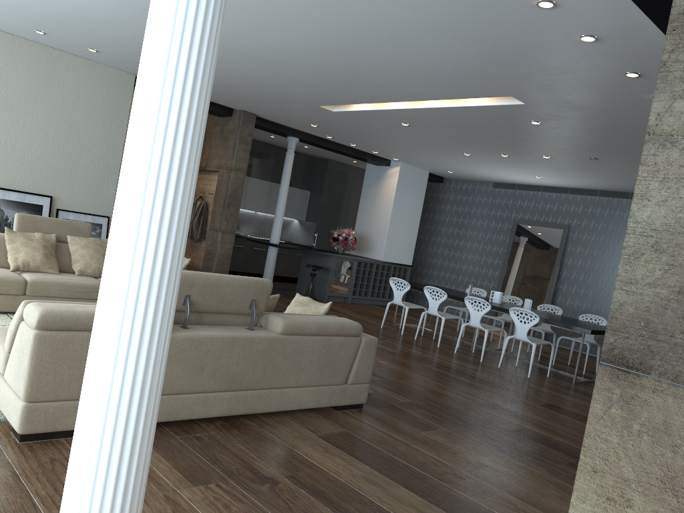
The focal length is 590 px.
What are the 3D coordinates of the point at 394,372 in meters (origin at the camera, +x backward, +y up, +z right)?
(-6.30, -1.23, 0.56)

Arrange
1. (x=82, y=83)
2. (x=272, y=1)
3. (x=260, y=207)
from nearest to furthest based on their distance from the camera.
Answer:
(x=272, y=1)
(x=82, y=83)
(x=260, y=207)

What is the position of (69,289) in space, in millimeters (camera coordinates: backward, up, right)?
(-5934, -331, -2727)

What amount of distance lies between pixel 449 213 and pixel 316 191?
3149mm

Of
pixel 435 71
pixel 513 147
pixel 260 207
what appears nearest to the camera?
pixel 435 71

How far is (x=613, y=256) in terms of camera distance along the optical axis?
10610 millimetres

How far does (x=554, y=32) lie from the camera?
13.5 feet

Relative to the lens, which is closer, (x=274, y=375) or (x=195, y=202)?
(x=274, y=375)

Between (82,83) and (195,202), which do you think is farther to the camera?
(195,202)

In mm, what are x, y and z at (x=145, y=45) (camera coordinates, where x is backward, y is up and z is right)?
(-1306, 464, -434)

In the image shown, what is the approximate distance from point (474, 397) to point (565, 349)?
5699 millimetres

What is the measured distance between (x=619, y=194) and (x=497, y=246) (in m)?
2.57

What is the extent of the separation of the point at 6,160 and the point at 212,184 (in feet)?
11.1

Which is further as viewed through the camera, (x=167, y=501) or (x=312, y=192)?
(x=312, y=192)

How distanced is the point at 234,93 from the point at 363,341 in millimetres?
4999

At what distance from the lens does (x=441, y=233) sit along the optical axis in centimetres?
1345

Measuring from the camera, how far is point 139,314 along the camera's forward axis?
1308mm

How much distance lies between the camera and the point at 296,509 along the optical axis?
9.43 ft

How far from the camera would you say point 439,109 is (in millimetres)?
7013

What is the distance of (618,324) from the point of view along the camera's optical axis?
8.50ft

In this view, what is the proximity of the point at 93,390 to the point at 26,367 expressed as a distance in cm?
202

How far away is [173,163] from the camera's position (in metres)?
1.31

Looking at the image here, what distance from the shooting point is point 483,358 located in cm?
824
